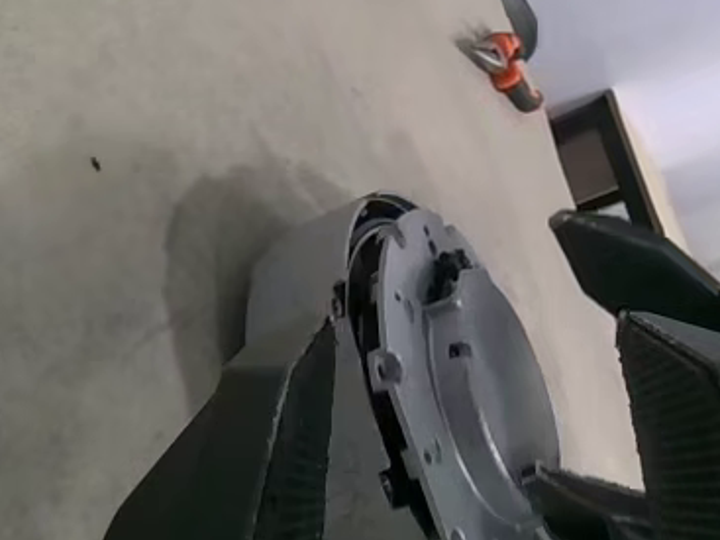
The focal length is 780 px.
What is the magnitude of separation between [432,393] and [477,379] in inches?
0.47

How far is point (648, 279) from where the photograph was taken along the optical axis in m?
0.217

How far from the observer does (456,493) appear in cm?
14.6

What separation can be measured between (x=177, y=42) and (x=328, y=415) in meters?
0.105

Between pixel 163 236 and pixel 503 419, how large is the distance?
81 mm

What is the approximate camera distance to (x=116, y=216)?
0.139 metres

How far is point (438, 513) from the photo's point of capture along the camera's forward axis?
0.137 metres

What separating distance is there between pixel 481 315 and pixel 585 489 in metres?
0.046

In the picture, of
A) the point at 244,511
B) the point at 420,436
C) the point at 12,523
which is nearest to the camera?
the point at 244,511

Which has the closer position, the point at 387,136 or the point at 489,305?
the point at 489,305

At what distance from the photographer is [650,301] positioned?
22.1 cm

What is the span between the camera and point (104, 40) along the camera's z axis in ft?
0.500

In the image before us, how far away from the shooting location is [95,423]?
0.119m

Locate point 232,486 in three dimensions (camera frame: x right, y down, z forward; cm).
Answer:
(-1.1, 1.9, 6.9)

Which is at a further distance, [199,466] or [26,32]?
[26,32]

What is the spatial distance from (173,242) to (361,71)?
144mm

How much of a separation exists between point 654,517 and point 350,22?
0.223 m

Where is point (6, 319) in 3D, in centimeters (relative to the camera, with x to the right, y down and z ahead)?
(-5.0, 0.7, 11.1)

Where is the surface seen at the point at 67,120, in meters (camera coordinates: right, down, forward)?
(-0.050, -0.026, 0.136)

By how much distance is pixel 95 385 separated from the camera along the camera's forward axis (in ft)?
0.398

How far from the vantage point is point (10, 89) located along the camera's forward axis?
0.415 feet

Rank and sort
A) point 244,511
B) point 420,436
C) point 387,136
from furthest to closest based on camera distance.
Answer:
point 387,136 → point 420,436 → point 244,511

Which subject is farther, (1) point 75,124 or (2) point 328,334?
(1) point 75,124
